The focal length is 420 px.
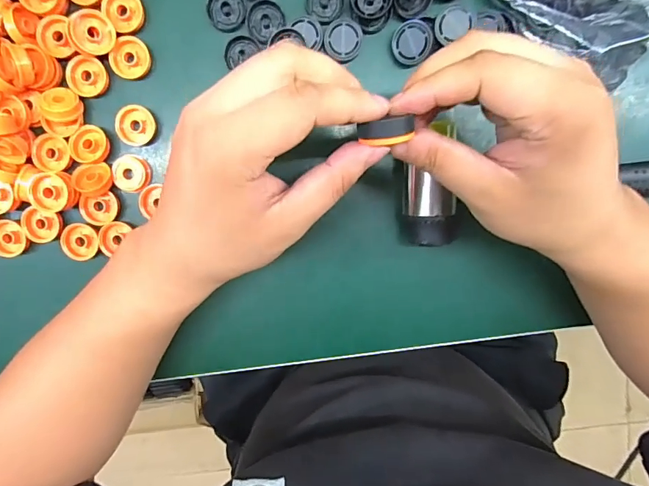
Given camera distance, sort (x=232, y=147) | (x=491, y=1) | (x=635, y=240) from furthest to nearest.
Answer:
1. (x=491, y=1)
2. (x=635, y=240)
3. (x=232, y=147)

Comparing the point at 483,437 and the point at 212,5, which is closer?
the point at 212,5

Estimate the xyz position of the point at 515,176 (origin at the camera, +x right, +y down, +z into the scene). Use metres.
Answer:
(0.084, -0.029, 0.196)

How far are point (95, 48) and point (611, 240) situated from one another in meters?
0.315

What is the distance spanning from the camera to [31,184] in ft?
0.861

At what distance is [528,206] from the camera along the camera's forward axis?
20.3 cm

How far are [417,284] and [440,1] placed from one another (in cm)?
19.3

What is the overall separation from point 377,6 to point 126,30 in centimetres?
16.4

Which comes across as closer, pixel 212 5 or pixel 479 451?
pixel 212 5

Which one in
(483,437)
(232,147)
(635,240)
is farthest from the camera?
(483,437)

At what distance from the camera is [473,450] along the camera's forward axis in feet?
0.981

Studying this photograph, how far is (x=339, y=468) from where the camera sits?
291 mm

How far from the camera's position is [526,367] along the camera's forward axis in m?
0.444

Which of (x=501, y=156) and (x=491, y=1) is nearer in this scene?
(x=501, y=156)

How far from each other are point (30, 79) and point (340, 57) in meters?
0.195

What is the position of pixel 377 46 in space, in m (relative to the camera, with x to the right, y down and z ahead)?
(0.035, -0.133, 0.290)

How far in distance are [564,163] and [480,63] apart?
53 millimetres

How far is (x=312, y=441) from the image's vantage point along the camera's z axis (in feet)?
1.066

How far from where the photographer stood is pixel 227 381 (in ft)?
1.520

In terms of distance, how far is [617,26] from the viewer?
0.890 feet

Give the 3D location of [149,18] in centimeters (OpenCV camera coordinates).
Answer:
(-11.7, -14.9, 27.3)

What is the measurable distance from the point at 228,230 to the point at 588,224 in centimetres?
16.8

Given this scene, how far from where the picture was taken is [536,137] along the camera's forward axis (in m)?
0.181
